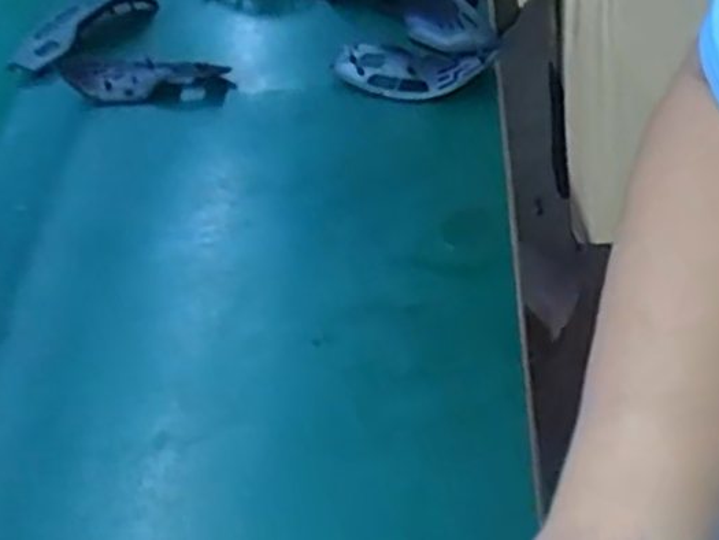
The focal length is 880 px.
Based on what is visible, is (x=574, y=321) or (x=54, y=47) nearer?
(x=54, y=47)

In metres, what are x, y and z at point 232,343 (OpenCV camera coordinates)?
(-0.060, 0.034, 0.411)

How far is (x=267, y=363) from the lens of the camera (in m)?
0.404

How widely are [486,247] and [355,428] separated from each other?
113mm

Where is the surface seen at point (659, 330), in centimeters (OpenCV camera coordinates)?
(9.9, 2.0, 28.9)

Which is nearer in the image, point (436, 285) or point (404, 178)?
point (436, 285)

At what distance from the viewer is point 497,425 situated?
35.8cm

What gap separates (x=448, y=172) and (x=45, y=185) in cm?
22.4

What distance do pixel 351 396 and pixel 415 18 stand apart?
25.8cm

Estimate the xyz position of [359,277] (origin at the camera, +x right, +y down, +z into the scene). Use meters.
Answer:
(0.000, 0.004, 0.426)

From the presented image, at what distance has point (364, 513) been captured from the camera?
352 mm

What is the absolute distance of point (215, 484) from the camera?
36.9cm

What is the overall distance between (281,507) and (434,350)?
0.096m

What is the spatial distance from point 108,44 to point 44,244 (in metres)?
0.167

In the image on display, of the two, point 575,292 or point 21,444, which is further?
point 575,292

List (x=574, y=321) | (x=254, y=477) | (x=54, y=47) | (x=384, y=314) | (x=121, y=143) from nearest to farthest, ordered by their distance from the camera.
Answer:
(x=254, y=477), (x=384, y=314), (x=121, y=143), (x=54, y=47), (x=574, y=321)

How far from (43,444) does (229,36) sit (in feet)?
0.972

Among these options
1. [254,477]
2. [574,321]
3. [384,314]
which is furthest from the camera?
[574,321]

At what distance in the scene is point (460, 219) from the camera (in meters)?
0.438

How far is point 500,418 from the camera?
36.0 centimetres

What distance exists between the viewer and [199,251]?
450 mm

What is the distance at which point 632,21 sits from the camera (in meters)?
0.568

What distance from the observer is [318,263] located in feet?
1.429
